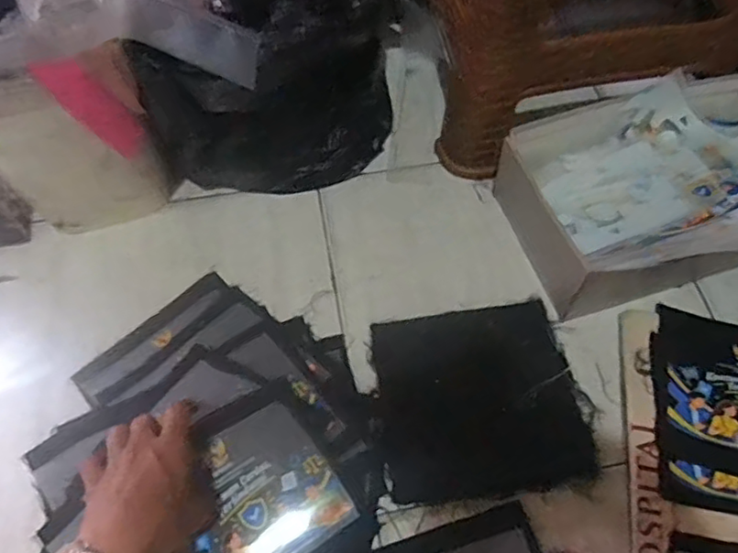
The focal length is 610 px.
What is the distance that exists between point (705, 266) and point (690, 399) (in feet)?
0.490

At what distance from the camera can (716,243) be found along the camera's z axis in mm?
560

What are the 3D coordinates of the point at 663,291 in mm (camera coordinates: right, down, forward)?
(318, 16, 641)

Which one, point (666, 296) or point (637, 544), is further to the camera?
point (666, 296)

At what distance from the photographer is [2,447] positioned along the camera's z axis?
1.893 ft

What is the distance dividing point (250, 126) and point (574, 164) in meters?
0.358

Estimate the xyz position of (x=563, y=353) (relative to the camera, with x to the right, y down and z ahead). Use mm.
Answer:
(197, 79, 607)

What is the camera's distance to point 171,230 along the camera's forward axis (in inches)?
27.33

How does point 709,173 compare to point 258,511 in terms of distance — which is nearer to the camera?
point 258,511

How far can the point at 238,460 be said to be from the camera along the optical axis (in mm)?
540

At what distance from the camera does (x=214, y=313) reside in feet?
2.100

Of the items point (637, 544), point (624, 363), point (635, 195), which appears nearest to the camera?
point (637, 544)

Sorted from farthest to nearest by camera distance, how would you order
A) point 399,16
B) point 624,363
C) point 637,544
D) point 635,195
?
point 399,16 > point 635,195 > point 624,363 > point 637,544

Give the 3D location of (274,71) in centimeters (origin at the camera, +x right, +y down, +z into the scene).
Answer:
(-9.3, -20.3, 60.2)

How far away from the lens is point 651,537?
1.661ft

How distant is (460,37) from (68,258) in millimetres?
504

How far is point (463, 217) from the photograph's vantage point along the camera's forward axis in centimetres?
70.4

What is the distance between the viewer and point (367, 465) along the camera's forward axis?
0.554 m

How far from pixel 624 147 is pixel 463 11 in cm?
24.0

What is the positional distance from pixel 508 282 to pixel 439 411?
163mm

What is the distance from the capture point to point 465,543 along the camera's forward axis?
1.719 ft

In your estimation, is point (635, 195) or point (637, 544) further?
point (635, 195)
